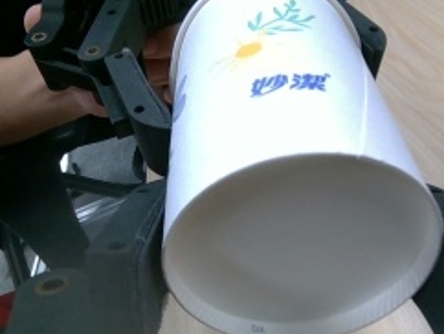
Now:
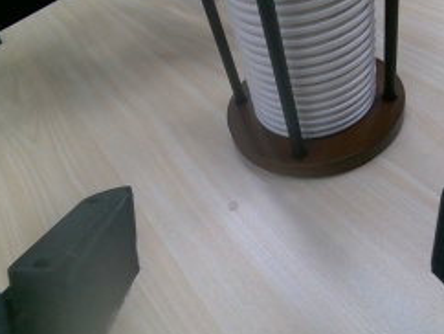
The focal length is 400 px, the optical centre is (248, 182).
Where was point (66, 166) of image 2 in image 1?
hidden
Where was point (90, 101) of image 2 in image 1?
hidden
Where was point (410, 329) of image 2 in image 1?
out of view
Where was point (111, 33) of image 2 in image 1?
hidden
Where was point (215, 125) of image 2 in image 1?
hidden
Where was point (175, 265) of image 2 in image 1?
out of view
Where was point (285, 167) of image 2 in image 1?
out of view
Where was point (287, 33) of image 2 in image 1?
out of view
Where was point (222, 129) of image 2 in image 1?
out of view
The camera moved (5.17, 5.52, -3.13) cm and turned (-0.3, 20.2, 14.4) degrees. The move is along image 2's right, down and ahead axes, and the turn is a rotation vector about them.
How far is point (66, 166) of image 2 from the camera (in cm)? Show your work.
In image 1: hidden, so can't triangulate
Depth by eye ≈ 27.8 cm
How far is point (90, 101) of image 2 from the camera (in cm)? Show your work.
In image 1: hidden, so can't triangulate
Depth by eye ≈ 32.1 cm
